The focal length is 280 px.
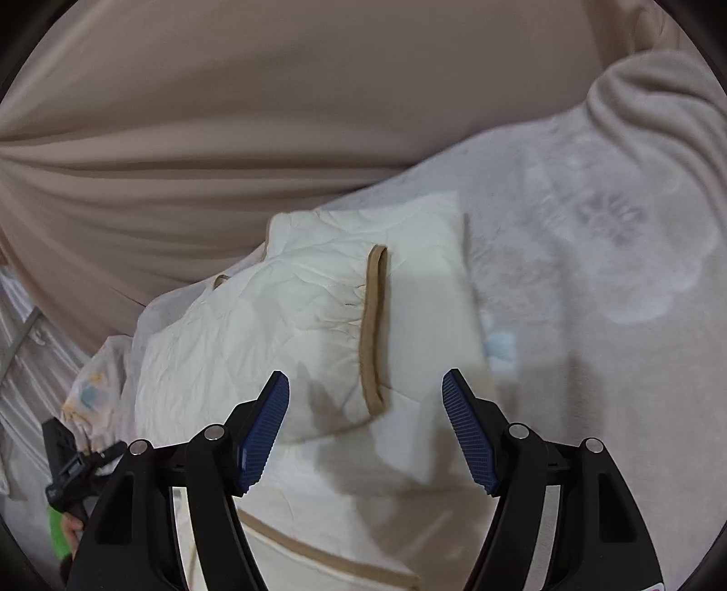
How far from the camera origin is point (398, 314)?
16.7cm

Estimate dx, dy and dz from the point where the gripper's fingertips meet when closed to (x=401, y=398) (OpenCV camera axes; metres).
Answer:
(0.017, 0.015, 0.015)

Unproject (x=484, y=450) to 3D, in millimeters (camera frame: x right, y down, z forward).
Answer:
(34, 43, 70)

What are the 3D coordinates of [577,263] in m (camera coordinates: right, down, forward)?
(0.135, -0.025, 0.143)

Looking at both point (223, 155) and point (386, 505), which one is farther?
point (223, 155)

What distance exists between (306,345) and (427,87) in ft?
0.91

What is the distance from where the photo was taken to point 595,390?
105 millimetres

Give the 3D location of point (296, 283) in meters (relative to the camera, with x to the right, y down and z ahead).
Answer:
(-0.054, -0.015, 0.205)

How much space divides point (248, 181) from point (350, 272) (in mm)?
217

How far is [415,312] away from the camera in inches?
6.41

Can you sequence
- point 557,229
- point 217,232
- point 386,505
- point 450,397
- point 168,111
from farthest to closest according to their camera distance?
point 217,232 > point 168,111 > point 557,229 > point 386,505 > point 450,397

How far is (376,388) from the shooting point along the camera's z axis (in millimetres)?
149

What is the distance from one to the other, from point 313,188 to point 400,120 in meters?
0.14

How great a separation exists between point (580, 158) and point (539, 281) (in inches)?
5.69

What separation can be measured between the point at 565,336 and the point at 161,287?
60.2cm

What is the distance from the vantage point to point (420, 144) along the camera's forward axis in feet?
0.94

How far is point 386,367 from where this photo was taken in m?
0.16

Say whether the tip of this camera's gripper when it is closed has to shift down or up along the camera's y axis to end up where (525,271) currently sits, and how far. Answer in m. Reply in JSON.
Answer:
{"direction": "up", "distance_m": 0.057}

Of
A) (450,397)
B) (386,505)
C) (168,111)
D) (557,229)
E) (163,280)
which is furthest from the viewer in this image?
(163,280)

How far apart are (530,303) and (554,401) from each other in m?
0.06

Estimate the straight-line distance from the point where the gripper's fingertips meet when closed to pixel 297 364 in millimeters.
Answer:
64

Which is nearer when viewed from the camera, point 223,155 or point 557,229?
point 557,229

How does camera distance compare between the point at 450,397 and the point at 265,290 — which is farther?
the point at 265,290

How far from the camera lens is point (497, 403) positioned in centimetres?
13.7

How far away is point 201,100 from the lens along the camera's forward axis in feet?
0.65

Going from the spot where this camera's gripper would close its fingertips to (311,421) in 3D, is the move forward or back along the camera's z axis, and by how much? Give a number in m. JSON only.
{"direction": "forward", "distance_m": 0.030}

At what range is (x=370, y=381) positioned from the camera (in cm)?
14.9
